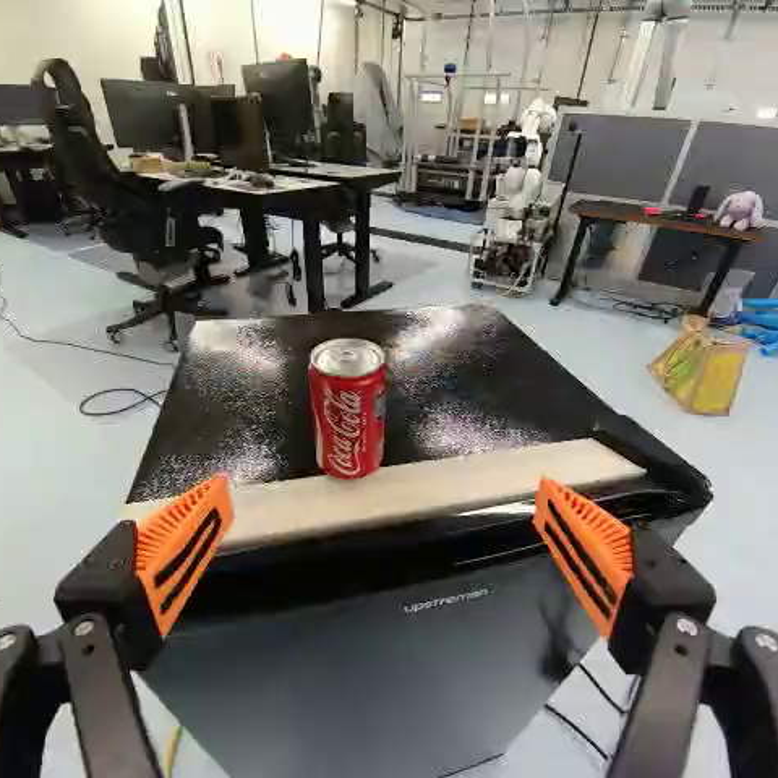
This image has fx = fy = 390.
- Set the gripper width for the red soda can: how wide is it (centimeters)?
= 5.4
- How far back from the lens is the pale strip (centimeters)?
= 30.8
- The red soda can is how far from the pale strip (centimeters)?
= 8.9
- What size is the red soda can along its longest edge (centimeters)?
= 11.1
